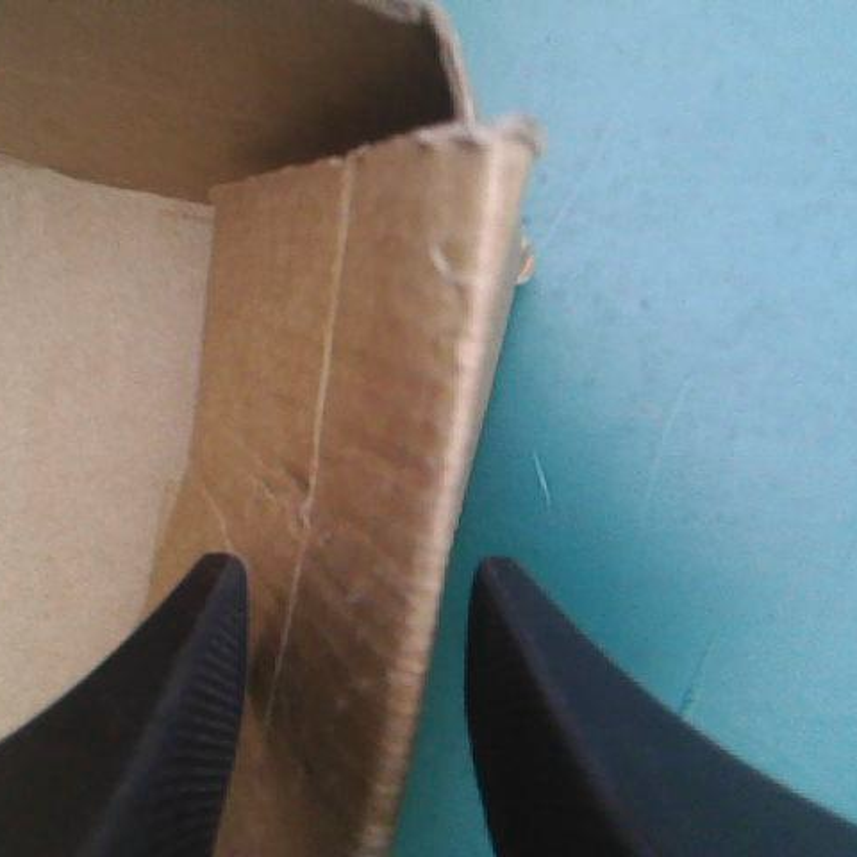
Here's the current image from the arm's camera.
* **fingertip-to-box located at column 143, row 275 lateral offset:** 5.0 cm left
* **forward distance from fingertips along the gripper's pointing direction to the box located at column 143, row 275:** 10.3 cm
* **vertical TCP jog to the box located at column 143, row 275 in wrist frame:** 2.4 cm up
